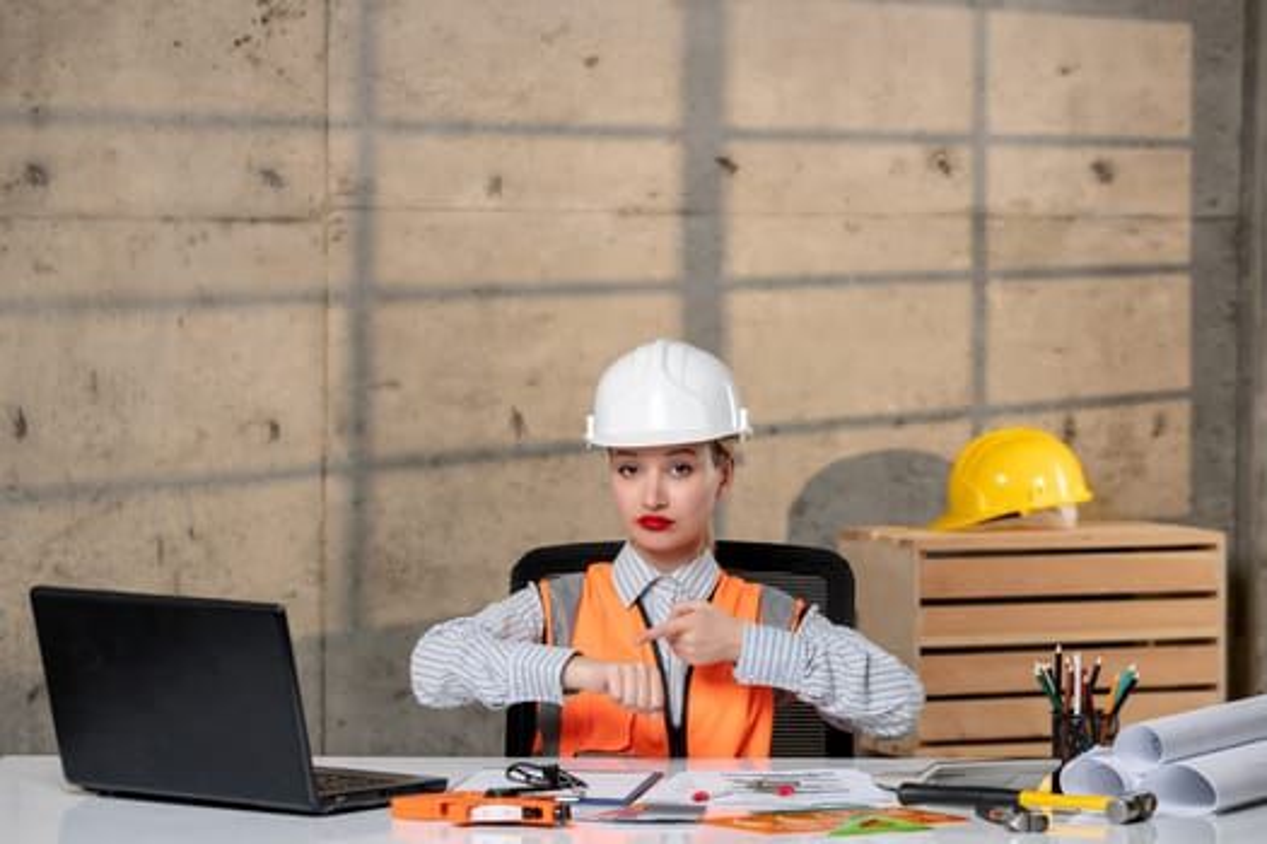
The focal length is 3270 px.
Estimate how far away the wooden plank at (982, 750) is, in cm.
776.8
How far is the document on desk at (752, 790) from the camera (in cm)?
398.4
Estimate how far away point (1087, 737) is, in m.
4.233
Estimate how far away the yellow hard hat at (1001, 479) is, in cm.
795.0
